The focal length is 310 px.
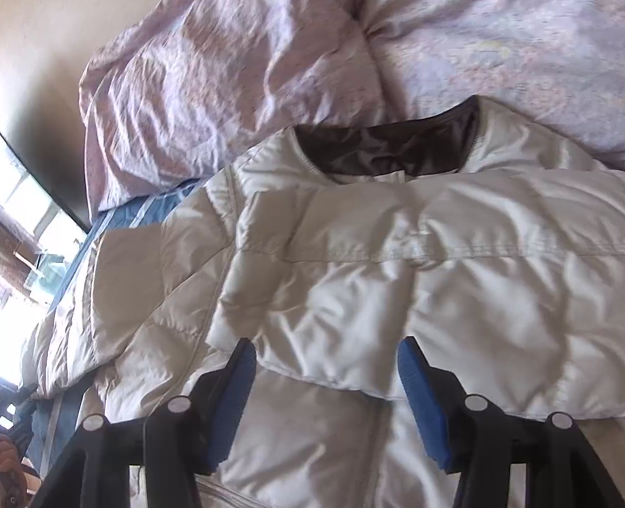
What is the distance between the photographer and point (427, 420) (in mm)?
76

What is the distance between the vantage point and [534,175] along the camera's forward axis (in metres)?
0.193

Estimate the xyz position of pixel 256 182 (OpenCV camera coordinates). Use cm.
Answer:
(-5.9, -7.5, 31.5)

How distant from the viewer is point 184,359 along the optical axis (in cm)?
21.7

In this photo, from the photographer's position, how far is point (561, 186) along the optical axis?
16.9cm

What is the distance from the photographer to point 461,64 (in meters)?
0.233

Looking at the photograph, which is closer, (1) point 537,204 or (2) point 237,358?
(2) point 237,358

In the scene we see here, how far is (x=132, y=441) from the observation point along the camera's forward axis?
0.206 ft

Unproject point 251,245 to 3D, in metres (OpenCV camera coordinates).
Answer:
(-0.044, -0.006, 0.219)

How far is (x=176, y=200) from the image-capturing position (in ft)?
1.451

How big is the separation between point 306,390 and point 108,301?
0.767ft

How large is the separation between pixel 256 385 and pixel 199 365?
0.195 ft

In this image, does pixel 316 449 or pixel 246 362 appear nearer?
pixel 246 362

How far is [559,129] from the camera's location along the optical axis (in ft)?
0.702

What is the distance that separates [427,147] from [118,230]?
381 millimetres

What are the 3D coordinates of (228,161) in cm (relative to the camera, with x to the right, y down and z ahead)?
(-11.0, -12.2, 38.3)

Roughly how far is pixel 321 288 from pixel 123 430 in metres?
0.149

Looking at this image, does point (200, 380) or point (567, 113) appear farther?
point (567, 113)

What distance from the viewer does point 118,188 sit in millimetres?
459

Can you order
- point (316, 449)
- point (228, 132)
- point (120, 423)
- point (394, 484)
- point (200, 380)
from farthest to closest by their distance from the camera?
point (228, 132) → point (316, 449) → point (394, 484) → point (200, 380) → point (120, 423)

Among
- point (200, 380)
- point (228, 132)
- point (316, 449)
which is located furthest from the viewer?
point (228, 132)

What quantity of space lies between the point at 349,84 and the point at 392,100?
0.050 m

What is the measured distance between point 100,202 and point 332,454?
0.627m
